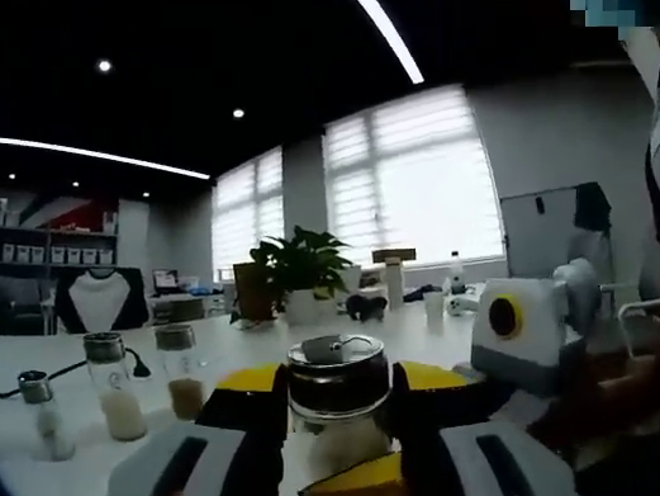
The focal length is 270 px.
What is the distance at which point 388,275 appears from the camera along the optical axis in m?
1.129

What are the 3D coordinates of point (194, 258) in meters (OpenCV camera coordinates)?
(-2.551, 0.191, 4.542)

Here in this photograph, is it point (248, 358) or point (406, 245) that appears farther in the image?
point (406, 245)

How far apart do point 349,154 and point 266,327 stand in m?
2.358

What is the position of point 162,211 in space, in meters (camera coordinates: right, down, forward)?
(-3.470, -0.749, 4.687)

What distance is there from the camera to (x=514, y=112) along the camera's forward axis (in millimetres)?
1723

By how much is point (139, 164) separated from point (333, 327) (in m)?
3.605

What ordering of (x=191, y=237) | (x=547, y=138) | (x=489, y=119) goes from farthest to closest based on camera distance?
(x=191, y=237), (x=489, y=119), (x=547, y=138)

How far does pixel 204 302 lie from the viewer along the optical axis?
9.100 feet

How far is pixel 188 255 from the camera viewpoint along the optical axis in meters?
4.693

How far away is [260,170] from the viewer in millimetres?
3625

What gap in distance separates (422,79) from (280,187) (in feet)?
7.124

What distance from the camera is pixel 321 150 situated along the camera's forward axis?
297.4 centimetres

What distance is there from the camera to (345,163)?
2.838m

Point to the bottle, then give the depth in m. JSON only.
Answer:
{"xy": [337, 392], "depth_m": 0.083}

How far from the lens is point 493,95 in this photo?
184.1cm

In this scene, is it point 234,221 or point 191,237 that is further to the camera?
point 191,237

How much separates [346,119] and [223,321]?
2.613 metres
